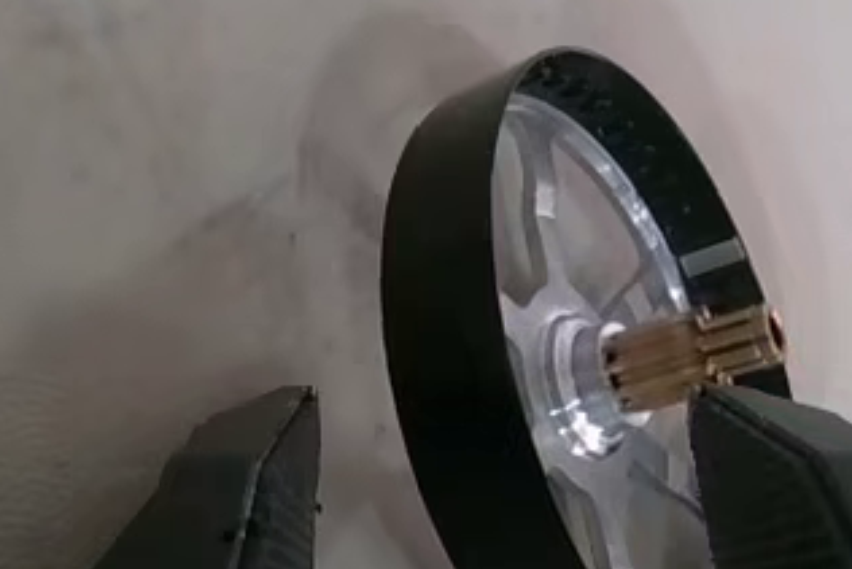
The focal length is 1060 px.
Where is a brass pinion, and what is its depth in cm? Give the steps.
Location: (688, 351)
Endpoints: (608, 375), (784, 335)
Size in the image = √((784 − 608)² + (375 − 335)²) = 180 px
Physical size ≈ 2.6 cm
Depth = focal length × physical size / size in the image = 1060 × 2.6 / 180 = 15.3 cm
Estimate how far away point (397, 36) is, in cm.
14.2
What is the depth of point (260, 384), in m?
0.105
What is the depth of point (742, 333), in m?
0.150
